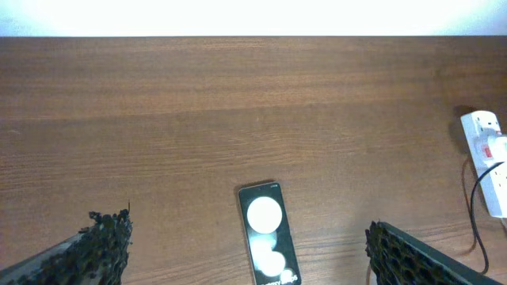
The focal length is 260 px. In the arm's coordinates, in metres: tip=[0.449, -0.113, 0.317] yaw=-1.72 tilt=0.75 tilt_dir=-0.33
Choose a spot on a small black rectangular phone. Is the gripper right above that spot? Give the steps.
Small black rectangular phone: pixel (273, 260)
Going straight down, the gripper lands at: (219, 220)
Gap right in the picture ≈ 0.087 m
Gap up in the picture ≈ -0.061 m
Picture right, in the arm's axes = (cos(yaw), sin(yaw)) = (cos(-1.72), sin(-1.72)) = (-0.149, -0.989)
Picture up, in the arm's axes = (-sin(yaw), cos(yaw)) = (0.989, -0.149)
Move = gap right × picture right + gap up × picture up = 0.087 × (-0.149, -0.989) + (-0.061) × (0.989, -0.149) = (-0.073, -0.077) m
New position = tip + move = (0.449, -0.113) + (-0.073, -0.077) = (0.376, -0.190) m
Length of the move = √((-0.073)² + (-0.077)²) = 0.106 m
Lined up (within 0.02 m)? 0.106 ≥ 0.02, so no
